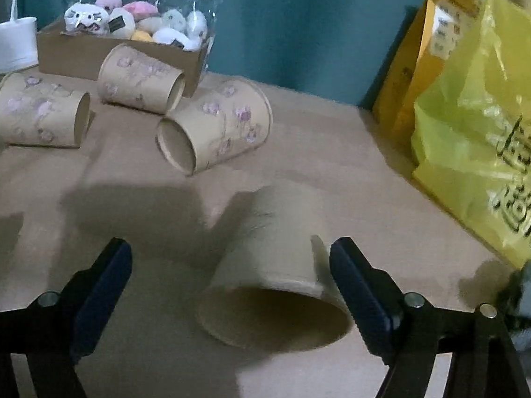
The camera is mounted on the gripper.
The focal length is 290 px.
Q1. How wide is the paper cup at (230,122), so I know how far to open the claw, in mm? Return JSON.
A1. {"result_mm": 56}

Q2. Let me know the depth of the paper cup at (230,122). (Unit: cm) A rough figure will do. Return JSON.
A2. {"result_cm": 23}

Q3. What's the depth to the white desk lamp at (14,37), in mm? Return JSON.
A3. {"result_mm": 356}

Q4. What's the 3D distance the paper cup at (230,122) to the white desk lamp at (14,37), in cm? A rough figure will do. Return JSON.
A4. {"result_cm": 43}

